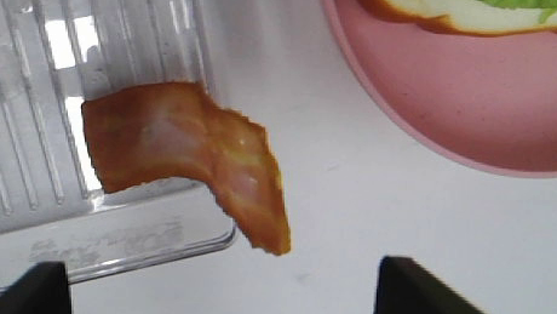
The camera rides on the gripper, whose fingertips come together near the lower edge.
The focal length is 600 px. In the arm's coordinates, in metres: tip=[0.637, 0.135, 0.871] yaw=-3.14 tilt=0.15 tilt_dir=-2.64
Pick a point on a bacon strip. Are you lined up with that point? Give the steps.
Bacon strip: pixel (188, 153)
Going straight down, the gripper lands at: (173, 129)
Gap right in the image ≈ 0.006 m
Gap up in the image ≈ -0.010 m
Image right, in the arm's axes = (cos(yaw), sin(yaw)) = (cos(-3.14), sin(-3.14)) = (-1.000, -0.002)
Image up, in the arm's axes = (-sin(yaw), cos(yaw)) = (0.002, -1.000)
Move = gap right × image right + gap up × image up = 0.006 × (-1.000, -0.002) + (-0.010) × (0.002, -1.000) = (-0.006, 0.010) m
Goal = tip + move = (0.637, 0.135) + (-0.006, 0.010) = (0.631, 0.145) m
Distance to move = √((-0.006)² + 0.010²) = 0.012 m
Lined up (within 0.02 m)? 0.012 < 0.02, so yes
